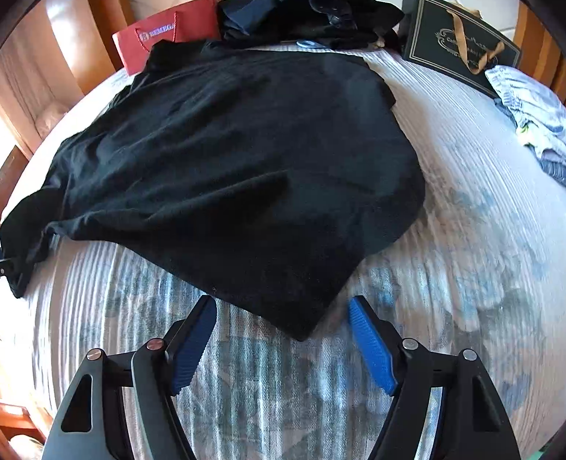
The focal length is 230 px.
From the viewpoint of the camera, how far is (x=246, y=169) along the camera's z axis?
14.8cm

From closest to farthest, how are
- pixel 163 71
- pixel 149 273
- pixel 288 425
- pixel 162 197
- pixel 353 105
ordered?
pixel 288 425
pixel 149 273
pixel 162 197
pixel 353 105
pixel 163 71

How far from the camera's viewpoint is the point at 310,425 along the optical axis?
75mm

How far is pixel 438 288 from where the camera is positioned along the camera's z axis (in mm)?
105

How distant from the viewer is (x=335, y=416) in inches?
3.04

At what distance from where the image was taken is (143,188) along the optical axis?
0.483 ft

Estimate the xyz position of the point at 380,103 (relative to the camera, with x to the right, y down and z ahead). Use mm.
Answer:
(96, -126, 183)

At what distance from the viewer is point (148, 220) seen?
12.6 centimetres

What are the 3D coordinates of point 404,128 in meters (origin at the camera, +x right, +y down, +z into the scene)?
(0.115, -0.097, 0.176)

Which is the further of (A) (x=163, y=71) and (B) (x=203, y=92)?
(A) (x=163, y=71)

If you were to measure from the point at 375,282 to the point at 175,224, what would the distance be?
0.391 feet

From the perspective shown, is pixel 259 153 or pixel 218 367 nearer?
pixel 218 367

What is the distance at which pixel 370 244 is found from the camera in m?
0.119

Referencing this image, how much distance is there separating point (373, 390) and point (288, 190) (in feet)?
0.404

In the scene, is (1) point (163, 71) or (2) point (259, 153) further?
(1) point (163, 71)

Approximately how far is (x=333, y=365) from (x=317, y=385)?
0.040ft

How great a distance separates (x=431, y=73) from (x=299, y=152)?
1.257 feet

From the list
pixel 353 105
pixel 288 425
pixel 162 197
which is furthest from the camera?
pixel 353 105

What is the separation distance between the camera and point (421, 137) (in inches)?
6.69

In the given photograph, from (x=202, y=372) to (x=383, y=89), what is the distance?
11.52 inches

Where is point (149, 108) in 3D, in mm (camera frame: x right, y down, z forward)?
(-165, -153, 215)

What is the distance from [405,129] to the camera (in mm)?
175

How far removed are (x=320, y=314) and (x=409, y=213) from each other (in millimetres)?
83
